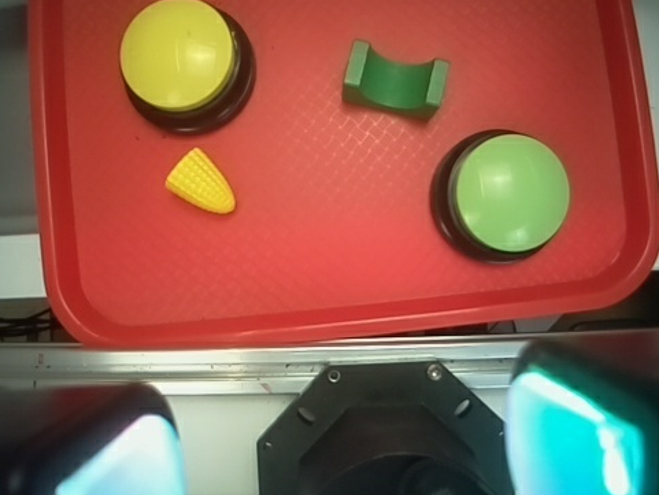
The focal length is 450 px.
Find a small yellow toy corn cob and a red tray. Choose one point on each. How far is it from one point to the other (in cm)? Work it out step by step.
Small yellow toy corn cob: at (200, 181), depth ≈ 27.0 cm
Red tray: at (329, 285), depth ≈ 28.6 cm
Offset in the image plane ≈ 10.0 cm
Depth offset = 28.6 − 27.0 = 1.6 cm
Total distance = √(offset in the image plane² + depth offset²) = √(10.0² + 1.6²) = 10.1 cm
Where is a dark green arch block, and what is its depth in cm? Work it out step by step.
Location: (395, 78)
Edges: (347, 69), (444, 93)
Size in the image = √((444 − 347)² + (93 − 69)²) = 100 px
Real size ≈ 5.7 cm
Distance from the camera = focal length × real size / size in the image = 450 × 5.7 / 100 = 25.6 cm
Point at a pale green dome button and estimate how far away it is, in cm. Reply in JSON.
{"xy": [513, 194], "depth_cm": 24.9}
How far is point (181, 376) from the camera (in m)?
0.279
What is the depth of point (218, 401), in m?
0.281
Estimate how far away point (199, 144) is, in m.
0.288
